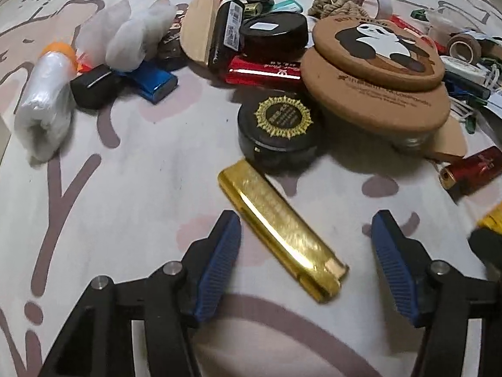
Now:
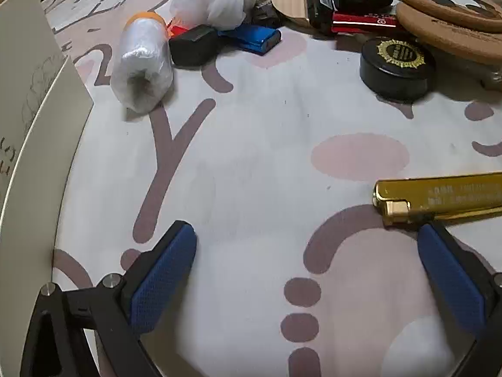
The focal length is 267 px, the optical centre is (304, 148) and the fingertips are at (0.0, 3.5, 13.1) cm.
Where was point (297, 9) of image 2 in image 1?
[199, 50]
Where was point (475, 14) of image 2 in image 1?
[397, 69]
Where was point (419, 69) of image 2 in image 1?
[295, 139]
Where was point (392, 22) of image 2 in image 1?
[295, 74]
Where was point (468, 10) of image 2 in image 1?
[391, 62]
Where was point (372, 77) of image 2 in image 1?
[247, 145]
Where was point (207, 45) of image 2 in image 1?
[104, 88]
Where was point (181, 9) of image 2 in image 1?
[84, 45]
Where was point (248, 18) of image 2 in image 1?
[153, 55]
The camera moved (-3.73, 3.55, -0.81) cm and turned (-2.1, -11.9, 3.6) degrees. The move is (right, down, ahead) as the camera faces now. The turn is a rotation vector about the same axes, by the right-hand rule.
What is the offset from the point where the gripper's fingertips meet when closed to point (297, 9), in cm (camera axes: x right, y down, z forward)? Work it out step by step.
Match in image 1: (199, 50)
Lens distortion: too large to triangulate
Estimated depth ≈ 18.9 cm
Right of the camera ≈ -0.5 cm
Down from the camera ≈ -10.9 cm
From the fingertips = (right, down, depth) - fingertips = (-0.5, -10.9, 18.9) - (0.0, 3.5, 13.1) = (-0.5, -14.4, 5.8) cm
Between the fingers? no
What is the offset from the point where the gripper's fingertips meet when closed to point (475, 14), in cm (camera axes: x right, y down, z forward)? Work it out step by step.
Match in image 1: (397, 69)
Lens distortion: too large to triangulate
Estimated depth ≈ 13.7 cm
Right of the camera ≈ 11.7 cm
Down from the camera ≈ -9.1 cm
From the fingertips = (right, down, depth) - fingertips = (11.7, -9.1, 13.7) - (0.0, 3.5, 13.1) = (11.7, -12.6, 0.6) cm
Between the fingers? no
